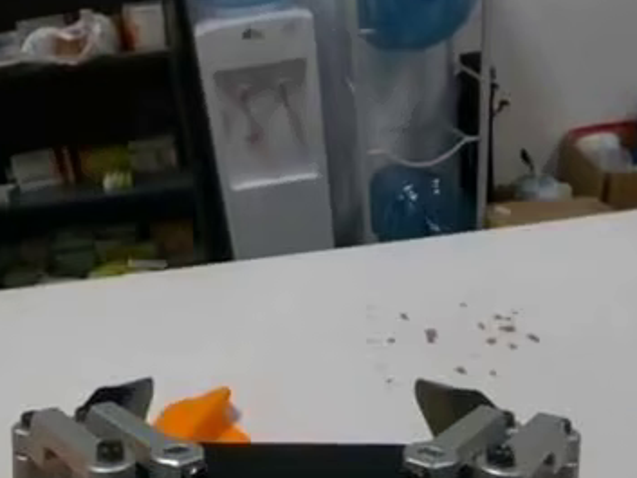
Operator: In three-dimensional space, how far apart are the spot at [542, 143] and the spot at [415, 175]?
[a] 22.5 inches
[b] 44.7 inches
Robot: [a]
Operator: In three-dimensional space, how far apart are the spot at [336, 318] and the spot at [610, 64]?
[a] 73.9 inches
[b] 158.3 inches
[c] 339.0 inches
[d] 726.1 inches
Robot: [a]
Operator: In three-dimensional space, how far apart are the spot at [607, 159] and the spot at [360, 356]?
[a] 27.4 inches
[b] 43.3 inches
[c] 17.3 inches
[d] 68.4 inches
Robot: [d]
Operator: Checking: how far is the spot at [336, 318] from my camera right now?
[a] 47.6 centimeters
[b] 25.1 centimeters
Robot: [a]
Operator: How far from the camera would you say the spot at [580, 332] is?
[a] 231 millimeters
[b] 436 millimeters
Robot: [b]
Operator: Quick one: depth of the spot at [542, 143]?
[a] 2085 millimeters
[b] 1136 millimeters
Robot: [a]
